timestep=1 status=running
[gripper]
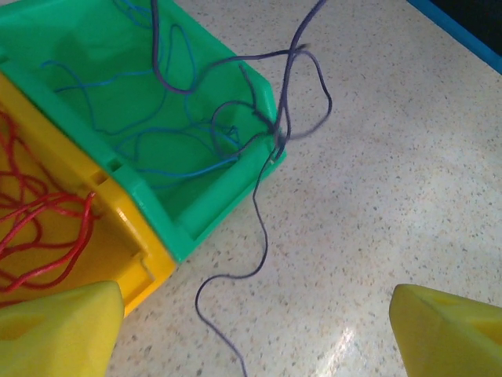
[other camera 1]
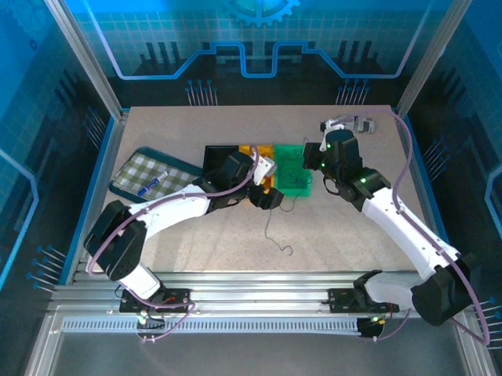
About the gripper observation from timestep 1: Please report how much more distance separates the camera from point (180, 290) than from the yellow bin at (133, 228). Taking the yellow bin at (133, 228) as the reference, point (180, 290) is farther away by 5.4 cm.
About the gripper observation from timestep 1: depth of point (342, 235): From the lens, point (342, 235) is about 26.7 cm away.
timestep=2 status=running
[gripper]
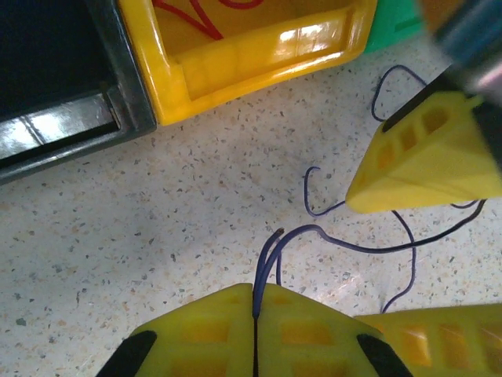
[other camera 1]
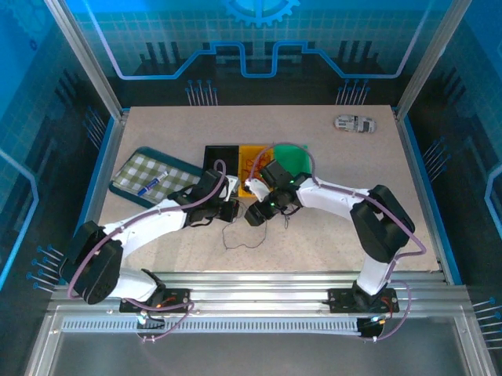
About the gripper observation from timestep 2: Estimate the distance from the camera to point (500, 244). The camera's distance to point (500, 244) comes out to 22.5 cm.
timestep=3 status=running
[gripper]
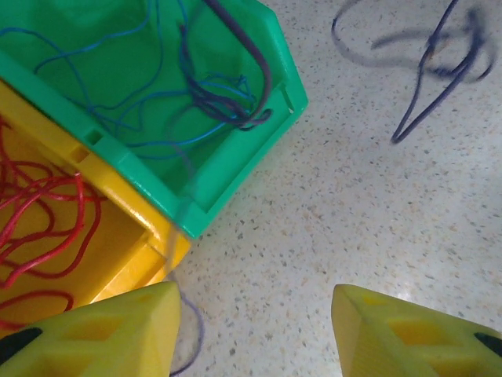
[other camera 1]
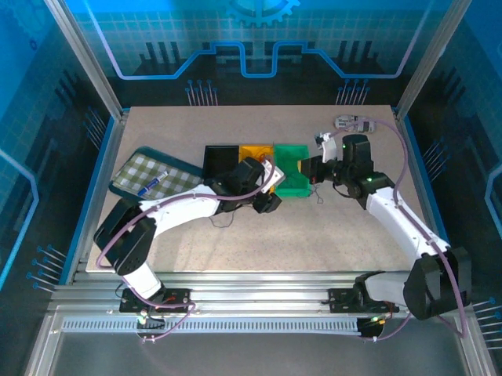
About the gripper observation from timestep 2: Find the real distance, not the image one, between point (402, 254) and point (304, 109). The actual distance between point (402, 254) and point (304, 109) is close to 11.4 cm.
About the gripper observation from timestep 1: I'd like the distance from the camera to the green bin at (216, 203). The green bin at (216, 203) is at a depth of 20.9 cm.
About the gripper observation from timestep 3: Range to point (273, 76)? The distance from the camera to point (273, 76) is 19.2 cm.
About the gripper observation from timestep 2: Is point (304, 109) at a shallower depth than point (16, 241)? no
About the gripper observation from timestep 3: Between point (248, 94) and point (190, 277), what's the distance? The actual distance between point (248, 94) and point (190, 277) is close to 12.9 cm.
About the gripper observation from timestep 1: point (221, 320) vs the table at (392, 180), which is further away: For point (221, 320) versus the table at (392, 180), the deeper object is the table at (392, 180).
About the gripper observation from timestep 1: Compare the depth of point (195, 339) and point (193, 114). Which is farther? Of point (195, 339) and point (193, 114), the one farther from the camera is point (193, 114).
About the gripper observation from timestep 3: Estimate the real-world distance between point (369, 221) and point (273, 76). In the real scene, point (369, 221) and point (273, 76) are separated by 11.9 cm, point to point.
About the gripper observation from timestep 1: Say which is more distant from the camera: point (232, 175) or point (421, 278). Between point (232, 175) and point (421, 278), the object deeper in the scene is point (421, 278).
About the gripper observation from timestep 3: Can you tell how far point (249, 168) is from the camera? Looking through the camera, point (249, 168) is about 19.0 cm away.
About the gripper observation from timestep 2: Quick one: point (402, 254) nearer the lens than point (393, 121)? no
